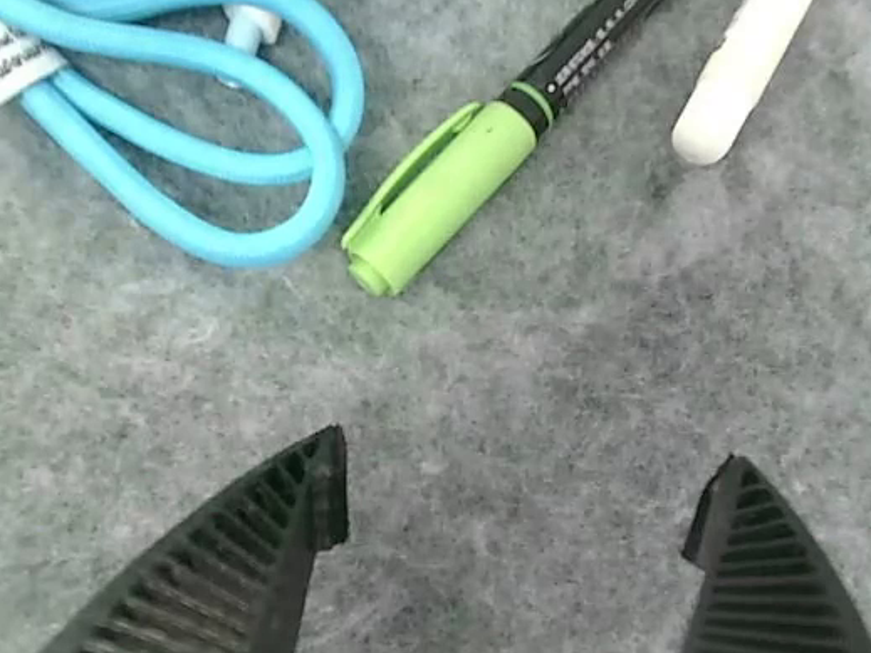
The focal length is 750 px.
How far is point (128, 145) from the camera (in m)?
0.13
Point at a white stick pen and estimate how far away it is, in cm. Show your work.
Position in the image: (757, 49)
Edges: (727, 25), (782, 54)
Size in the image = √((782 − 727)² + (54 − 25)²) = 62 px
True size ≈ 1.2 cm
Depth = focal length × true size ÷ size in the image = 750 × 1.2 ÷ 62 = 14.5 cm
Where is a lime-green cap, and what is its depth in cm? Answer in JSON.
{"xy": [447, 190], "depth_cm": 13.1}
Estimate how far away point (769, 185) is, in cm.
15.1
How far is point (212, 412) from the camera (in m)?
0.13
